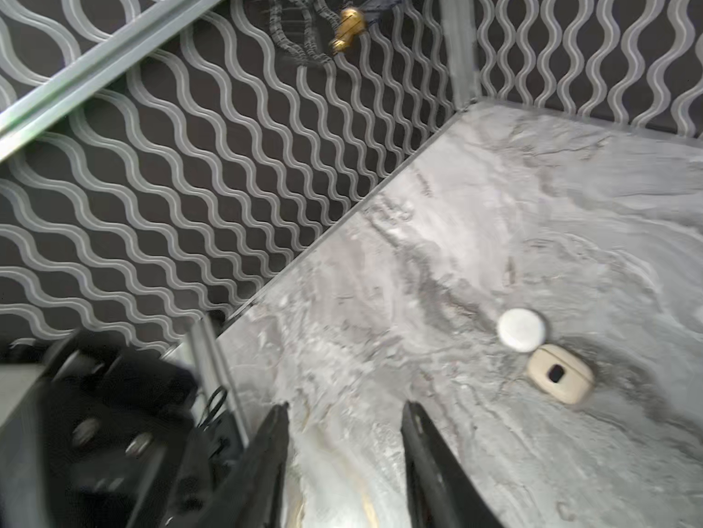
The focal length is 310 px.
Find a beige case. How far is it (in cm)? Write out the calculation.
Position in the image: (559, 372)
Opposite edges: (547, 392), (572, 354)
Size in the image = sqrt((572 - 547)^2 + (392 - 354)^2) = 45 px
True size ≈ 4.5 cm
Distance = focal length * true size / size in the image = 310 * 4.5 / 45 = 31.0 cm
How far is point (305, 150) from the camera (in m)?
0.574
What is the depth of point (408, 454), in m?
0.087
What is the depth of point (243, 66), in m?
0.456
